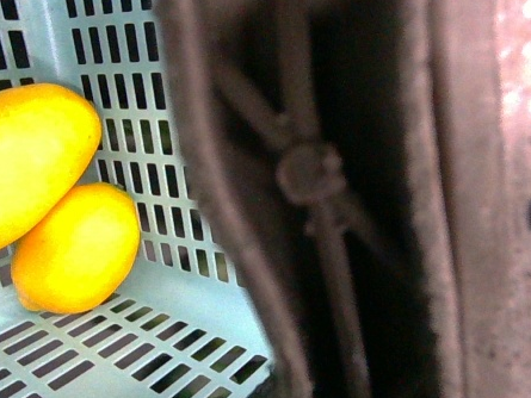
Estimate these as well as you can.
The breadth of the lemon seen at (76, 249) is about 6 cm.
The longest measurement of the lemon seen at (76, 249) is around 9 cm.
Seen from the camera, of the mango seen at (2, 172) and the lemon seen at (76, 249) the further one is the lemon.
